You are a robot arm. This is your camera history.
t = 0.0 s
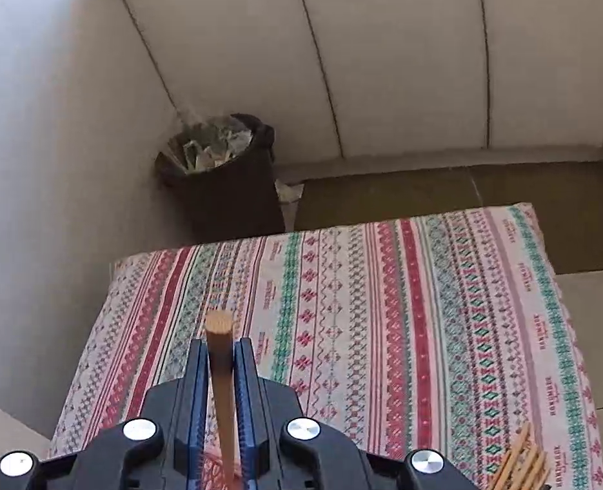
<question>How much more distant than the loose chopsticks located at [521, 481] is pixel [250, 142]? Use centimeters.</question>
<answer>55.5 centimeters</answer>
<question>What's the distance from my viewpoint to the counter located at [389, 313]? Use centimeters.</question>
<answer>43.8 centimeters</answer>
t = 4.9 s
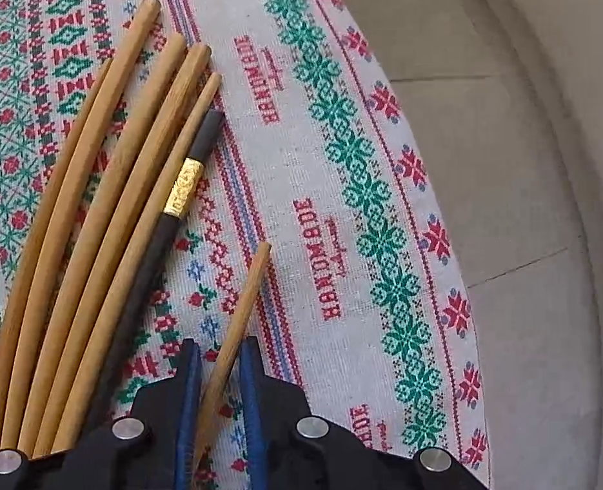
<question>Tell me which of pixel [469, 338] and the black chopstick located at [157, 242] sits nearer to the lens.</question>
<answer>The black chopstick located at [157, 242]</answer>
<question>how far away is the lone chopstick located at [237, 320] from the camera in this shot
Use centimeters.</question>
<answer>11.4 centimeters</answer>
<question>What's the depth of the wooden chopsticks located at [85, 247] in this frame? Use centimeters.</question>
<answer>10.8 centimeters</answer>
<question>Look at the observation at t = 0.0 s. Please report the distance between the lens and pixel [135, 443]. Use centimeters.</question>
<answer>7.1 centimeters</answer>
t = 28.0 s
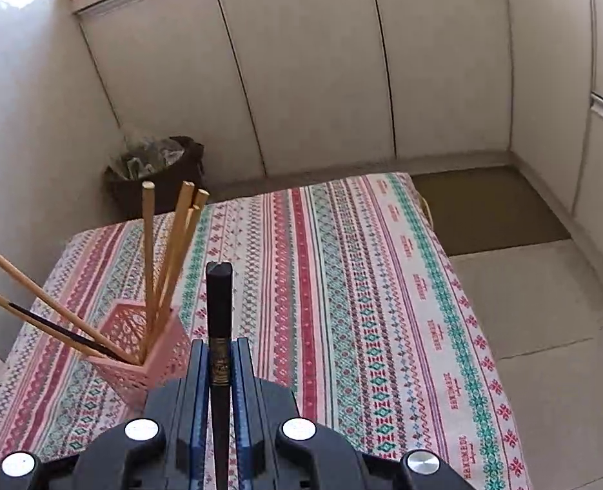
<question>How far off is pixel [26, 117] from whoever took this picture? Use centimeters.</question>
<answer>66.9 centimeters</answer>
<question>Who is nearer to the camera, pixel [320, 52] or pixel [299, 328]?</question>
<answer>Pixel [299, 328]</answer>
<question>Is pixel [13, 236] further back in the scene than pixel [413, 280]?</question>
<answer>Yes</answer>
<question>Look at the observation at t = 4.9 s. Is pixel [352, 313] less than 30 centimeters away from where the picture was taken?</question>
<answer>Yes</answer>
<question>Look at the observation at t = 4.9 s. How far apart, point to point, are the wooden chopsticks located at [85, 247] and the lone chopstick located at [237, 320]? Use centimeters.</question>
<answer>5.2 centimeters</answer>
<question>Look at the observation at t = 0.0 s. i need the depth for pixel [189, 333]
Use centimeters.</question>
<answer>46.6 centimeters</answer>
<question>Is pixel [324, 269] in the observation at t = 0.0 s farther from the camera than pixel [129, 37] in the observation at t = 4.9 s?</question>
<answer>Yes</answer>
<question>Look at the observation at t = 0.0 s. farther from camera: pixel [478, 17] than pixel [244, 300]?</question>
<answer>Yes</answer>
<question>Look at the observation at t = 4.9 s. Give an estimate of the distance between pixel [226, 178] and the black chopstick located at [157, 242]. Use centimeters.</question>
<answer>3.0 centimeters</answer>
